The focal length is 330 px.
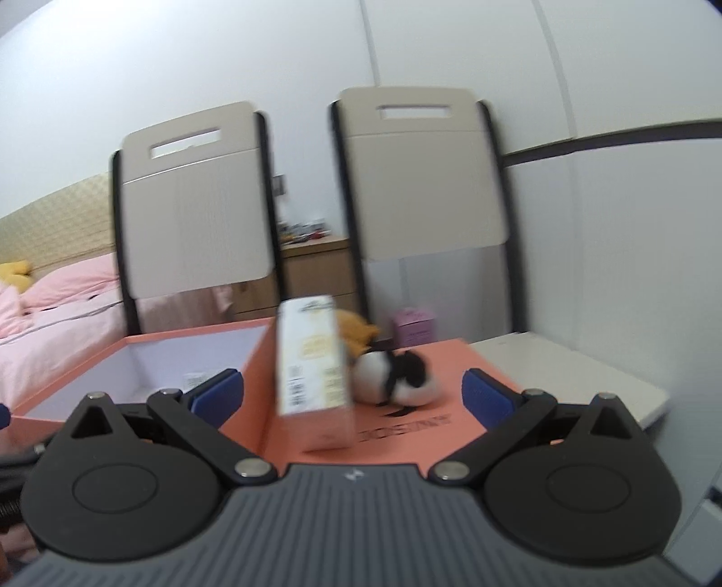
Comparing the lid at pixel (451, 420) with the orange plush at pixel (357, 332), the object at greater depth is the orange plush.
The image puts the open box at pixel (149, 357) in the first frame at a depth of 0.530m.
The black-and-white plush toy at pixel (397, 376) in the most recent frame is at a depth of 0.362m.
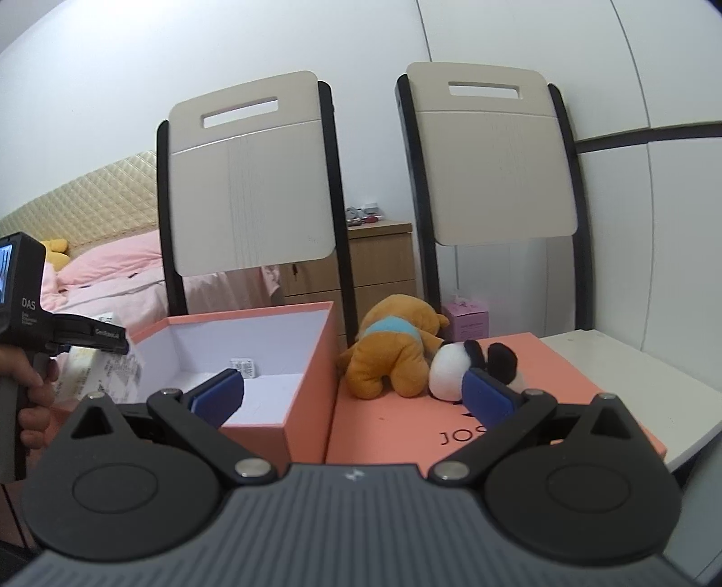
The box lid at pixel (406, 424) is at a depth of 0.311m.
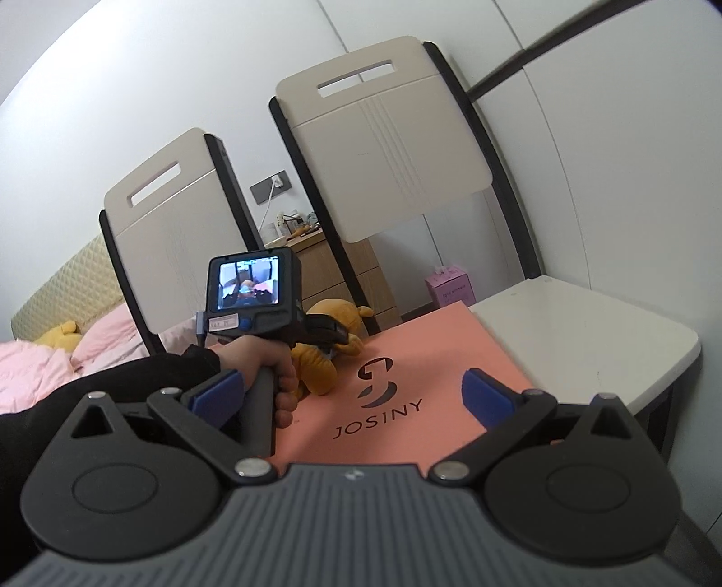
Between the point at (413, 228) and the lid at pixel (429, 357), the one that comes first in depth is the lid at pixel (429, 357).
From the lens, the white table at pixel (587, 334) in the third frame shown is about 0.324m away.
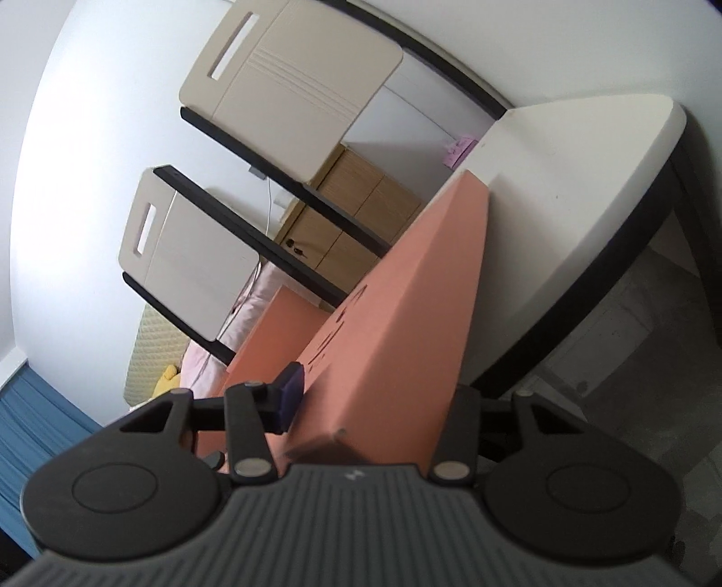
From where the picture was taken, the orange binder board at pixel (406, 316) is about 0.115m away.
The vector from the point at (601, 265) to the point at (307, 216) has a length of 0.923m.
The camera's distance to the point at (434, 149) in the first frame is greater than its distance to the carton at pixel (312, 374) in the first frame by 0.298m.
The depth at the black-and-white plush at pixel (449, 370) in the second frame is 0.329m.
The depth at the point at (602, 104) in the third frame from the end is 0.394m.
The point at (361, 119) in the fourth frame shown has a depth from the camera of 1.271m.
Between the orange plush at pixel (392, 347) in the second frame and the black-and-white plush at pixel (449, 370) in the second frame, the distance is 0.066m.
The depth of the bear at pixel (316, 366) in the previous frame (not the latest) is 0.406m.
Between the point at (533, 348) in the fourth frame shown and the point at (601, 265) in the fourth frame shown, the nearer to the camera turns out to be the point at (601, 265) in the fourth frame shown.
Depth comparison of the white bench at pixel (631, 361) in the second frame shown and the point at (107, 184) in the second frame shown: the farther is the point at (107, 184) in the second frame shown.
